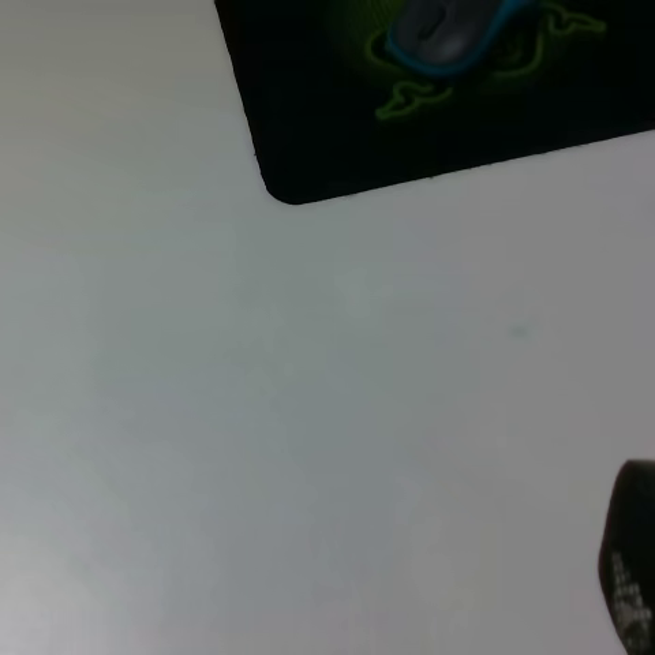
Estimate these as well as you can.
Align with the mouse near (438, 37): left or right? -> right
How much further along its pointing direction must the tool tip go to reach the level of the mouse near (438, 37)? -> about 402 mm
